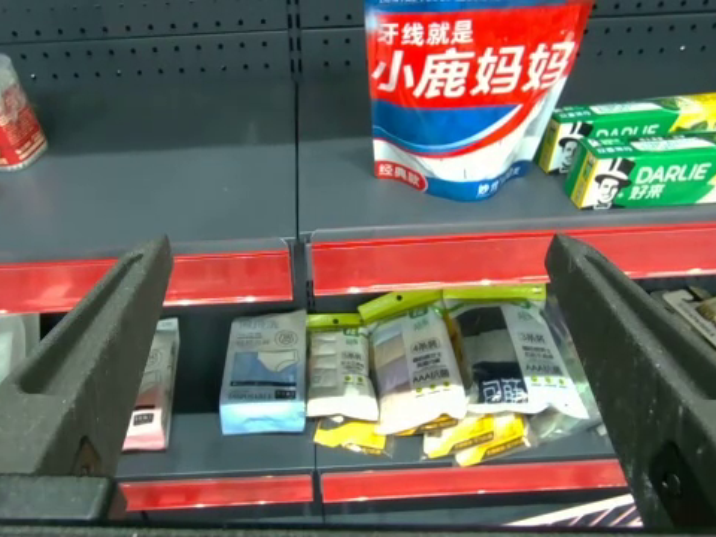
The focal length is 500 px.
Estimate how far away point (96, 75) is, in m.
0.575
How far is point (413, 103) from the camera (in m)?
0.344
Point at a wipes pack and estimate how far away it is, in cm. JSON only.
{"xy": [263, 382], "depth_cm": 71.5}
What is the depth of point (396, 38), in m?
0.319
